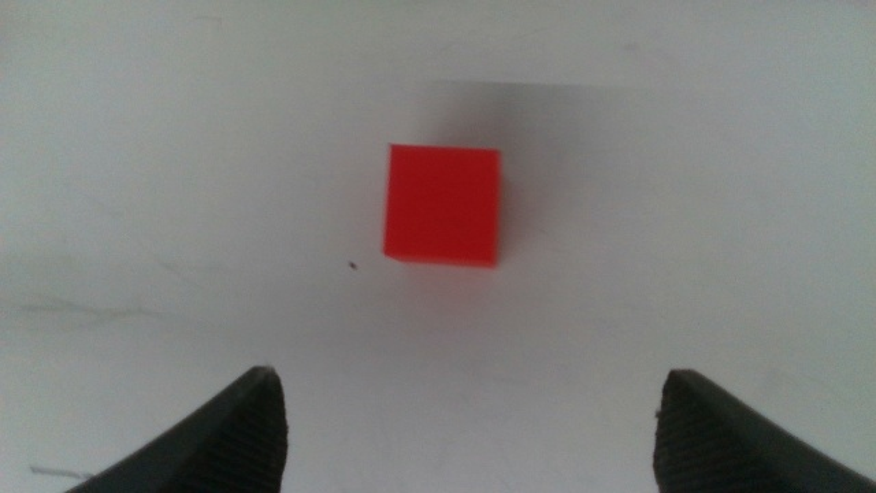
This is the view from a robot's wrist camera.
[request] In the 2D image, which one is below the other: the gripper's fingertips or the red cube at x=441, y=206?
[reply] The gripper's fingertips.
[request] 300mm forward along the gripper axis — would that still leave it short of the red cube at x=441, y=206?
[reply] Nope.
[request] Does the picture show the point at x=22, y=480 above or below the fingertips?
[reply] Below.
